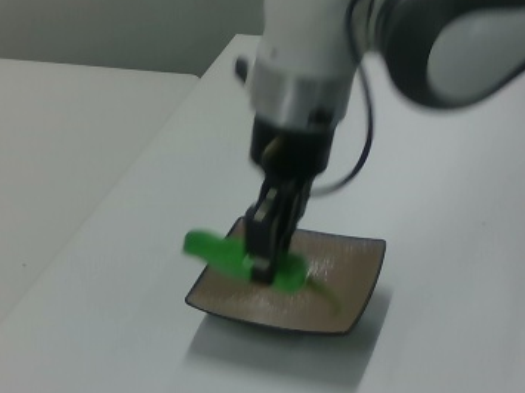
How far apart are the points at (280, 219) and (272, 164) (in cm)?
6.3
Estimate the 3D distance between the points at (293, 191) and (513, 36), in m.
0.257
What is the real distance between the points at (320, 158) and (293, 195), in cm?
4.7
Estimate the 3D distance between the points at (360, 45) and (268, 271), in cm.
23.5
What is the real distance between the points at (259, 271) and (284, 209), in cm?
7.1
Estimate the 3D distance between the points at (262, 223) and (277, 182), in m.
0.041
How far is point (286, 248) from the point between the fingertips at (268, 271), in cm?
2.9
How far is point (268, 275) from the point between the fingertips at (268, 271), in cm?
3.1
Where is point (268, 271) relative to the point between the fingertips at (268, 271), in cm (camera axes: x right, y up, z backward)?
-0.3, 0.0, 3.4
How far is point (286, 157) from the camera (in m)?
0.802
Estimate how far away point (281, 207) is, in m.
0.834
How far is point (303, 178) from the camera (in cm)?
81.4
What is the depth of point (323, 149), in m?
0.807
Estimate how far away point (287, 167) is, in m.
0.806
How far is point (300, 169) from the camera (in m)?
0.808
